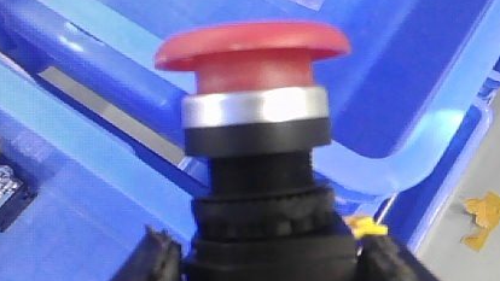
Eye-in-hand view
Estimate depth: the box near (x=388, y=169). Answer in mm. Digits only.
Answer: 242
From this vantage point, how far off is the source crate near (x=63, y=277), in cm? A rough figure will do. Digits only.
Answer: 37
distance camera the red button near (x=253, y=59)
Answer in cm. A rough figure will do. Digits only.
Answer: 11
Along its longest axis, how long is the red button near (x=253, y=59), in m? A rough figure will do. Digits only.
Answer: 0.04
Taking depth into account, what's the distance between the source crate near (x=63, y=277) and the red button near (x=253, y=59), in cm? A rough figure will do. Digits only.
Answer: 31
